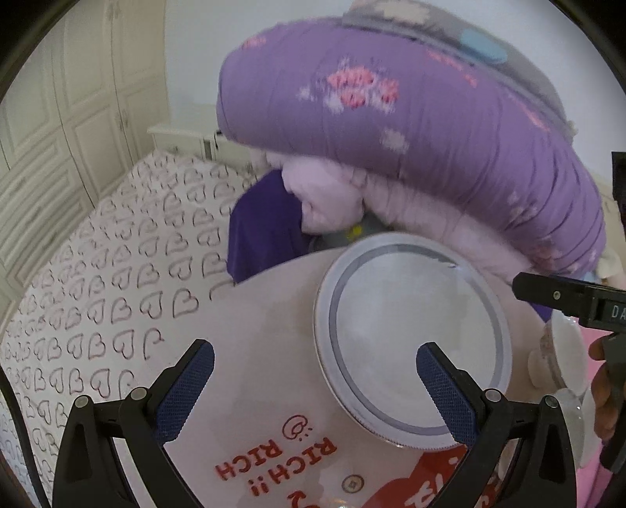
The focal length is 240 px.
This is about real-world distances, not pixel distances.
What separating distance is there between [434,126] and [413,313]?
167mm

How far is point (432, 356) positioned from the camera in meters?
0.090

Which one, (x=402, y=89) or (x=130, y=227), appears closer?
(x=402, y=89)

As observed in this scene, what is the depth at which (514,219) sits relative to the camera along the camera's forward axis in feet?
0.693

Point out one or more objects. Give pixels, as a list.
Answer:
- round pink table (254, 352)

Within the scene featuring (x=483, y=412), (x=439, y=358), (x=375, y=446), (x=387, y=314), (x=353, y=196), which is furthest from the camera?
(x=353, y=196)

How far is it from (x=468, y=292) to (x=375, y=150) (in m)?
0.175

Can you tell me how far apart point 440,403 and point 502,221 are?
260mm

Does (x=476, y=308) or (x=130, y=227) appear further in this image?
(x=130, y=227)

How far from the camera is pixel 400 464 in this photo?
13.0 cm

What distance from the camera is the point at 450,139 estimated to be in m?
0.169

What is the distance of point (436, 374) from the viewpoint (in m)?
0.083

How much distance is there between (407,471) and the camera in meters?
0.126

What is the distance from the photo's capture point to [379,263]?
22.9cm

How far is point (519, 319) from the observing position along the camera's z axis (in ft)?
0.719

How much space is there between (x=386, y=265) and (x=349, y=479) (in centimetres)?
18.8

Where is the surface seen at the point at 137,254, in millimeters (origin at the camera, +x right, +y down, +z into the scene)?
(-475, -41, 562)

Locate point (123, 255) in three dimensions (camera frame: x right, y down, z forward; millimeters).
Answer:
(-524, -40, 551)
